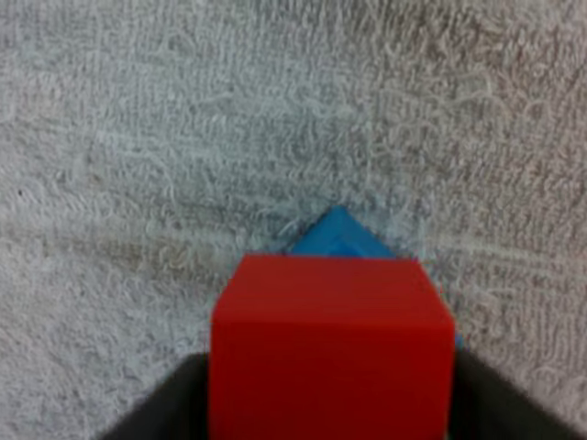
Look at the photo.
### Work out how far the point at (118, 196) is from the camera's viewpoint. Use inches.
The depth is 6.3 in.

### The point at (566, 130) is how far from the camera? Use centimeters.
Maybe 15.1 cm.

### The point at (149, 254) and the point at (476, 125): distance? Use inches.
About 3.9 in, straight-line.

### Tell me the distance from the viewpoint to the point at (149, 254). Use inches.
Maybe 6.5 in.

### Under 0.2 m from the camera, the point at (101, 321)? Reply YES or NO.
YES.

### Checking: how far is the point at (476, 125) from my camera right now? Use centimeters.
The point at (476, 125) sits about 15.1 cm away.

